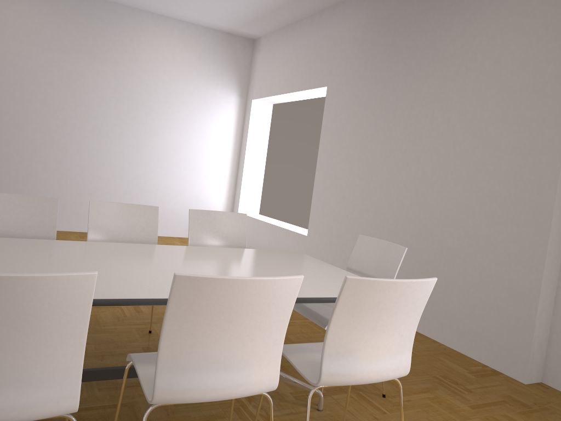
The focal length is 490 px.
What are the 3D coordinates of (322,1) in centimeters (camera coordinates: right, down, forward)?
(54, -251, 614)

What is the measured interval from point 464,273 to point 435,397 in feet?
4.28

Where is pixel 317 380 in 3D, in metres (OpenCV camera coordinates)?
(0.15, 0.74, 2.00)

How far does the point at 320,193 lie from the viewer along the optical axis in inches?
241

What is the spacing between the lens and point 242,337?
5.58 feet

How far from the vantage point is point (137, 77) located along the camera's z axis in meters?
7.56

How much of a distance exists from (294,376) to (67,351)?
1.94 meters

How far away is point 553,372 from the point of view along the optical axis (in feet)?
11.5

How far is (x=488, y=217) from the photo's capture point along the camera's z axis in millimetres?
3900

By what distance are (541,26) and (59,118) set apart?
6.25m

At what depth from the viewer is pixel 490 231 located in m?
3.88

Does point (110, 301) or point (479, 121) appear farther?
point (479, 121)

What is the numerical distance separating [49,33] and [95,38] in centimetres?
61

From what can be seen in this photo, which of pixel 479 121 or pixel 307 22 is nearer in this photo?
pixel 479 121

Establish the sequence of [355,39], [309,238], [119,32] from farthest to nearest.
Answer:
1. [119,32]
2. [309,238]
3. [355,39]

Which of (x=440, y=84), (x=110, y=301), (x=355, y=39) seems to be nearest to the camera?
(x=110, y=301)

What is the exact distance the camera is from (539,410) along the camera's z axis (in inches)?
121

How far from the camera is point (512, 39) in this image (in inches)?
152

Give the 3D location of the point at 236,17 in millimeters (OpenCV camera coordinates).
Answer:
(-658, -2730, 7248)

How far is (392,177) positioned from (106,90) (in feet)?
15.5

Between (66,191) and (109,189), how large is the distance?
0.62 m

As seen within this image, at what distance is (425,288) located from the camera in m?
2.02

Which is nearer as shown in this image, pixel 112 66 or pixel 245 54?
pixel 112 66
